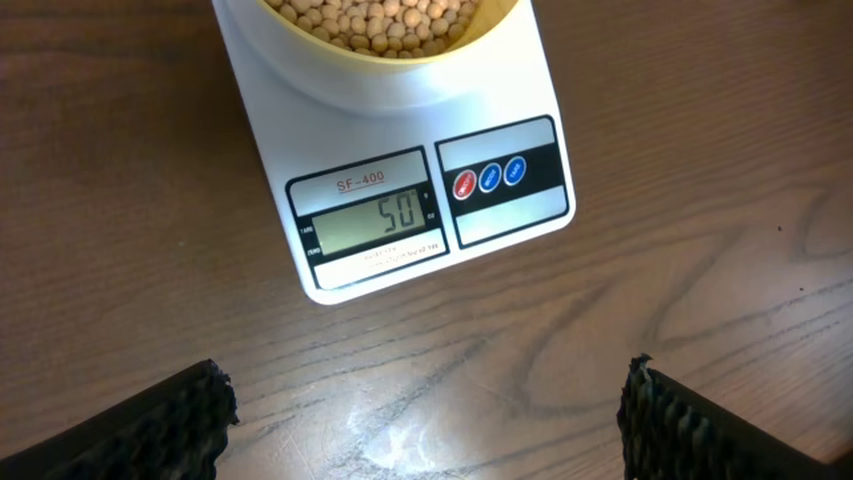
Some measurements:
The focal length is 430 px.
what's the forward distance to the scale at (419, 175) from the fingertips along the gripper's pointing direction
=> About 13.3 cm, forward only.
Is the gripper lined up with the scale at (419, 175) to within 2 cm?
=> Yes.
